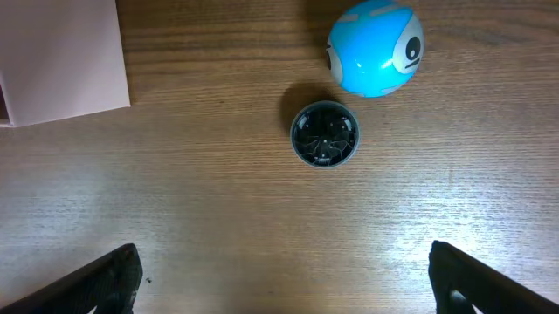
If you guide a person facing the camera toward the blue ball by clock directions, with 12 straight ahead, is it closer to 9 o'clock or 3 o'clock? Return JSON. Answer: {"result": "9 o'clock"}
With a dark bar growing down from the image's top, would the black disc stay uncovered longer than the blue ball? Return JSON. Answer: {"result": "yes"}
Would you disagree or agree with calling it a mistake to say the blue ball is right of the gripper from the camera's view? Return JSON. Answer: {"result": "disagree"}
